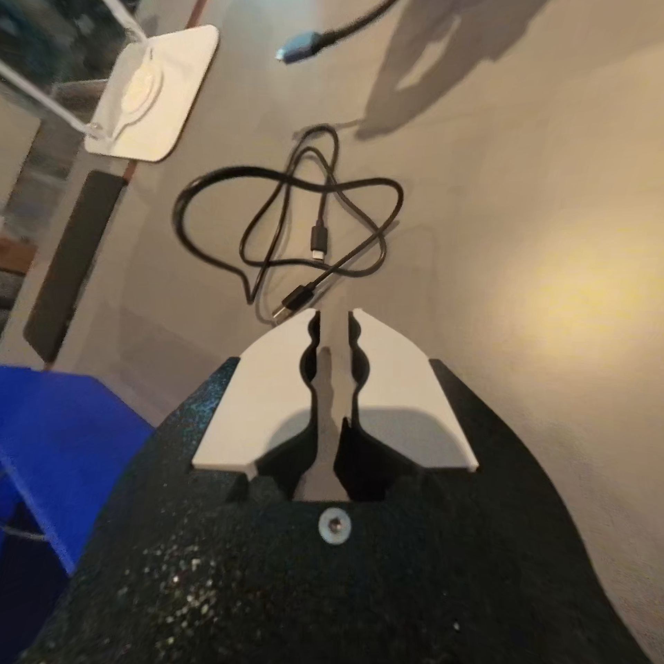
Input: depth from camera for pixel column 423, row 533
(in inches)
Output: Approx. 1.9 in.
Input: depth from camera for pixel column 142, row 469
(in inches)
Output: Approx. 2.4 in.
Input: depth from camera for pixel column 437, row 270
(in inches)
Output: Approx. 6.8 in.
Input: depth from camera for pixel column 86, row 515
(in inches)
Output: Approx. 5.4 in.
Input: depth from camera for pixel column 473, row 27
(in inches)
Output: Approx. 7.5 in.
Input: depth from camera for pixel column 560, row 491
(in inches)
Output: Approx. 5.2 in.
